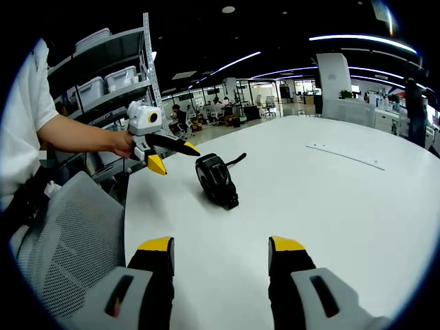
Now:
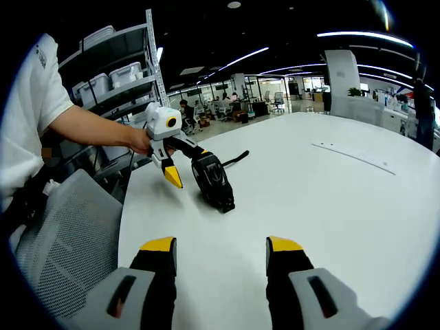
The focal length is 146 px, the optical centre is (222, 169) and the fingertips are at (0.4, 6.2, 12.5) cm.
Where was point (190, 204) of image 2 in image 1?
[194, 203]
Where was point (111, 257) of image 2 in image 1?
[117, 260]
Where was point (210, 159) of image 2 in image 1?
[214, 160]
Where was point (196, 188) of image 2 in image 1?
[200, 188]
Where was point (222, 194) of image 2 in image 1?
[226, 192]
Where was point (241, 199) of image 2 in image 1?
[243, 198]
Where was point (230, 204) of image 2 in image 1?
[234, 201]
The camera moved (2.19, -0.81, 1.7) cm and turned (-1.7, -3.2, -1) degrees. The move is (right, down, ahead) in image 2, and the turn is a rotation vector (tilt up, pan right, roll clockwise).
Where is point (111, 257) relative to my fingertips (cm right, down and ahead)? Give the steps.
Same point in image 1: (117, 260)
Lens distortion: too large to triangulate
Depth ≈ 18.2 cm
Right of the camera ≈ -21.6 cm
Down from the camera ≈ 17.2 cm
Offset = (right, down, depth) − fingertips = (-21.6, 17.2, 18.2) − (0.4, 6.2, 12.5) = (-22.0, 11.0, 5.7) cm
Between the fingers? no
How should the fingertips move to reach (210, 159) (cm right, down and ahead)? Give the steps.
Same point in image 1: (214, 160)
Lens distortion: too large to triangulate
Depth ≈ 24.6 cm
Right of the camera = (x − centre x) × depth / focal length = (210 − 222) × 24.6 / 146 = -2.0 cm
Down from the camera = (y − centre y) × depth / focal length = (159 − 169) × 24.6 / 146 = -1.7 cm
Offset = (right, down, depth) − fingertips = (-2.0, -1.7, 24.6) − (0.4, 6.2, 12.5) = (-2.4, -7.9, 12.1) cm
Between the fingers? no
